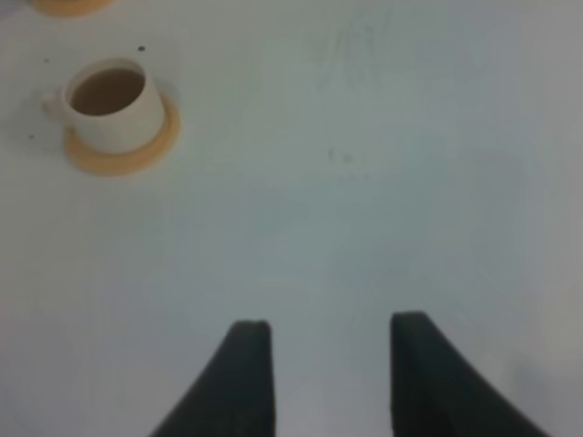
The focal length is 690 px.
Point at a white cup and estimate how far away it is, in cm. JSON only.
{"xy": [126, 129], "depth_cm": 45.0}
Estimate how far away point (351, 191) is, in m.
0.443
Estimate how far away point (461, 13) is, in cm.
53.5
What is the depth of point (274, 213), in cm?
43.8
